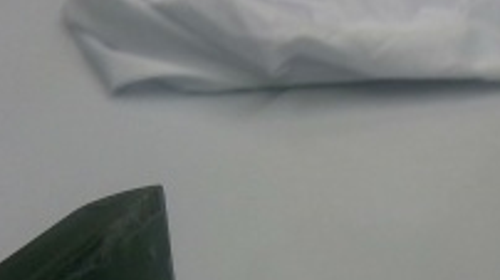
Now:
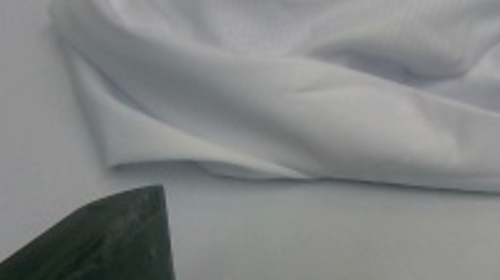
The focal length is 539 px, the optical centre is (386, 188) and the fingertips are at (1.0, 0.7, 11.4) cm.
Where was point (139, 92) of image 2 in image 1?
[130, 45]
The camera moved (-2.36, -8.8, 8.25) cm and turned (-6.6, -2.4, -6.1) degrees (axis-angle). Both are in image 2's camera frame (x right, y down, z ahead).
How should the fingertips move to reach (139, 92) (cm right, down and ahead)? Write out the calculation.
Match in image 1: (130, 45)
Lens distortion: small
Without the rotation = (130, 45) rotated by (6.6, 2.4, 6.1) degrees = (168, -47)
Disparity in y = -47 - 92 = -139 px
Pixels from centre = -47 - 188 = -235 px
Depth = (focal length · move down - pixels from centre · move ahead) / disparity = (539 · (-8.8) - (-235) · 8.25) / (-139) = (-4743.2 - (-1938.75)) / (-139) = -2804.45 / (-139) = 20.2 cm
Right of the camera = (x - centre x) · depth / focal length = (139 - 386) · 20.2 / 539 = -9.3 cm
Down from the camera = (y - centre y) · depth / focal length = (92 - 188) · 20.2 / 539 = -3.6 cm
From the fingertips = (right, down, depth) - fingertips = (-9.3, -3.6, 20.2) - (1.0, 0.7, 11.4) = (-10.3, -4.3, 8.8) cm
Would closing now pinch that exact spot? no
